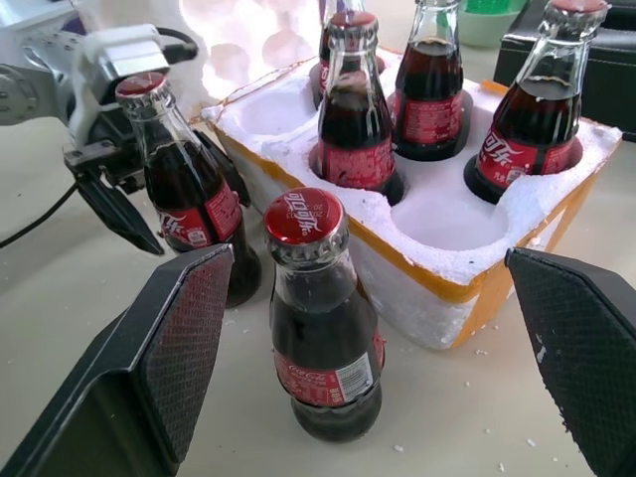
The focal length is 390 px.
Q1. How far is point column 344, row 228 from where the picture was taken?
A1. Approximately 133 millimeters.

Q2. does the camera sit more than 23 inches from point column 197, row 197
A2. Nope.

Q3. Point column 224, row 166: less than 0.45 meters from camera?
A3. Yep.

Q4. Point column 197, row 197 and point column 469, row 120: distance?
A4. About 202 millimeters, straight-line.

